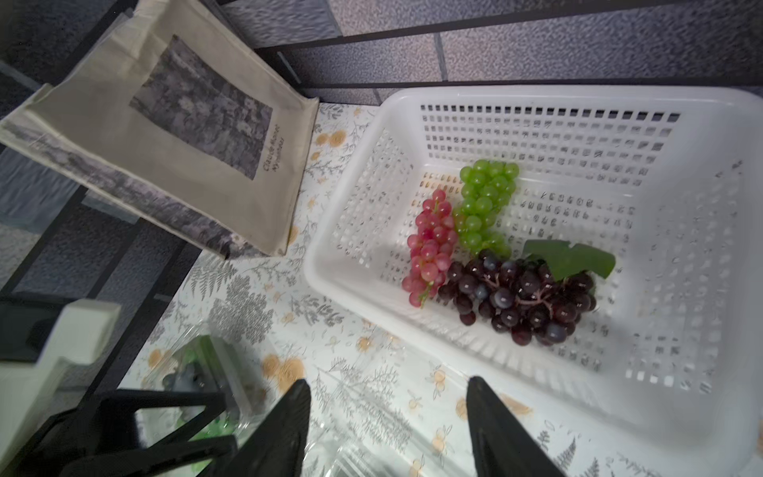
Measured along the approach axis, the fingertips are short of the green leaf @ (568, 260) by 0.141 meters.
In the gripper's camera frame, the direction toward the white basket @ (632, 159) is up.
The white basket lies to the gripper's right.
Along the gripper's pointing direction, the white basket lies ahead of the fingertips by 0.225 meters.
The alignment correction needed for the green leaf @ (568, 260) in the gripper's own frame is 0.159 meters right and 0.032 meters down.
